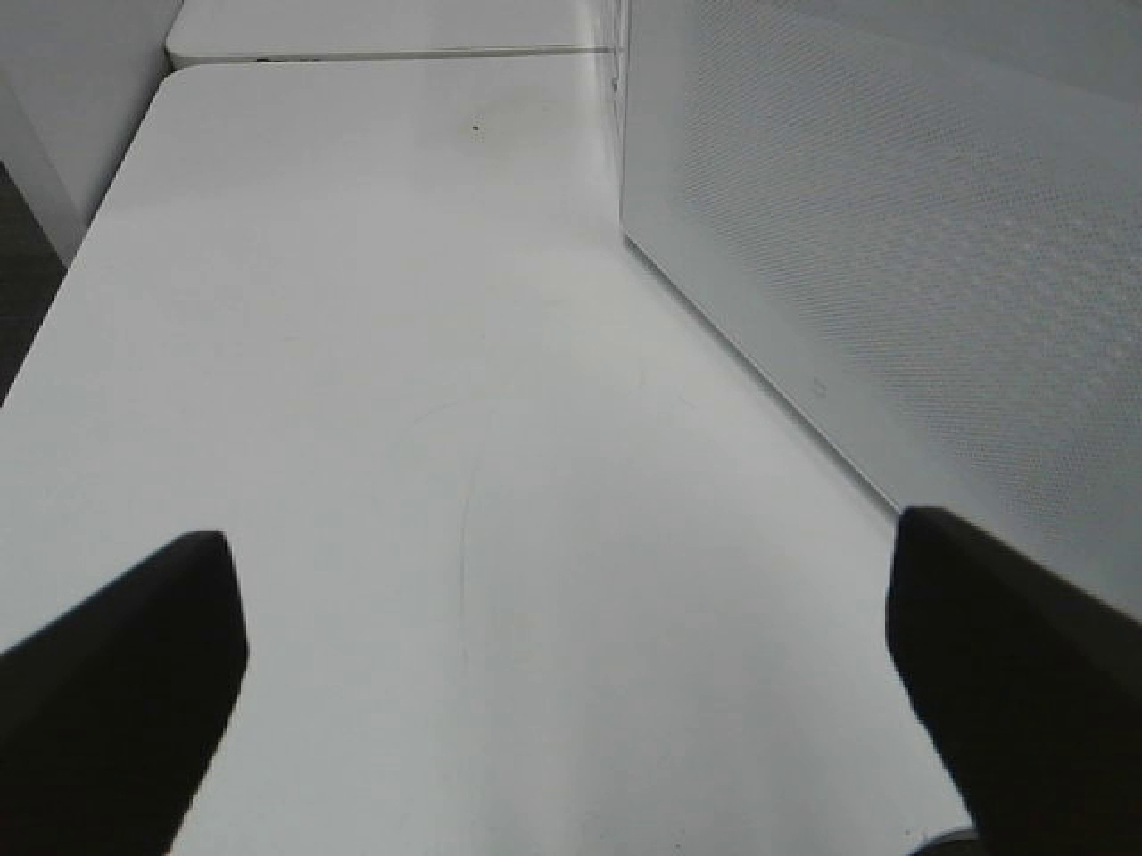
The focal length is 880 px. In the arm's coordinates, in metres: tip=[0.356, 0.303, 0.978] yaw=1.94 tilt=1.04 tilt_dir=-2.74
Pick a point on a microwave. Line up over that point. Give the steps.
Microwave: pixel (891, 268)
Spot straight below the gripper: below the picture
Offset right in the picture: about 0.123 m
Offset up in the picture: about 0.203 m
Picture right, in the arm's axes = (cos(yaw), sin(yaw)) = (cos(1.94), sin(1.94)) = (-0.361, 0.933)
Picture up, in the arm's axes = (-sin(yaw), cos(yaw)) = (-0.933, -0.361)
Move = offset right * picture right + offset up * picture up = 0.123 * (-0.361, 0.933) + 0.203 * (-0.933, -0.361) = (-0.234, 0.041) m
Goal = tip + move = (0.356, 0.303) + (-0.234, 0.041) = (0.122, 0.344) m
Length of the move = sqrt((-0.234)^2 + 0.041^2) = 0.238 m
Lined up before moving (within 0.02 m)? 0.238 >= 0.02, so no
